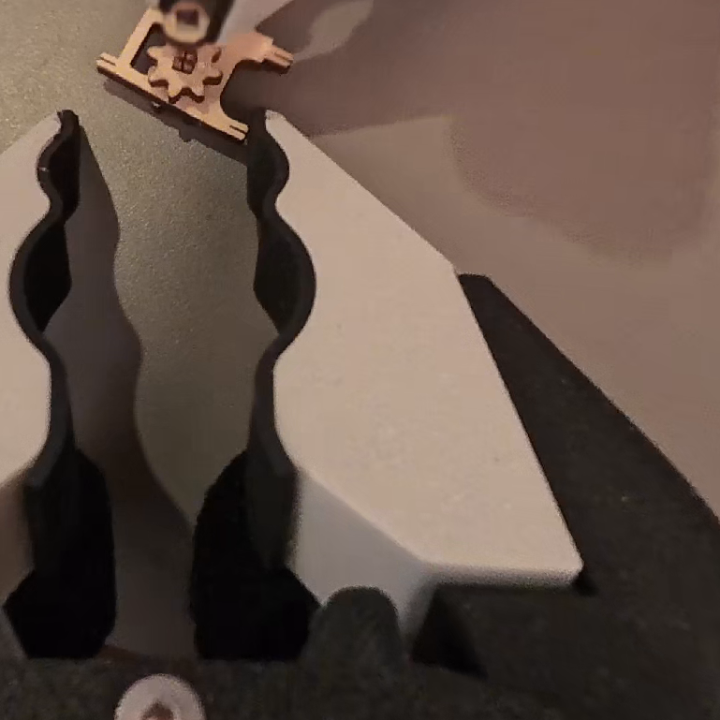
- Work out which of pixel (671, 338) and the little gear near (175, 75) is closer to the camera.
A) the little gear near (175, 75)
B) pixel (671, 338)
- A) the little gear near (175, 75)
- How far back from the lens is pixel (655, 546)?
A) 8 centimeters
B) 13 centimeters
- A) 8 centimeters
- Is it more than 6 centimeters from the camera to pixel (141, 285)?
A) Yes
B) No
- A) Yes
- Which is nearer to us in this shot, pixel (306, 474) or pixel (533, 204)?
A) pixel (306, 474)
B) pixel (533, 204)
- A) pixel (306, 474)
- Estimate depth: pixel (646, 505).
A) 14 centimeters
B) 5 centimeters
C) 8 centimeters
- C) 8 centimeters
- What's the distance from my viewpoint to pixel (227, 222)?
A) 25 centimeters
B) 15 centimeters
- B) 15 centimeters
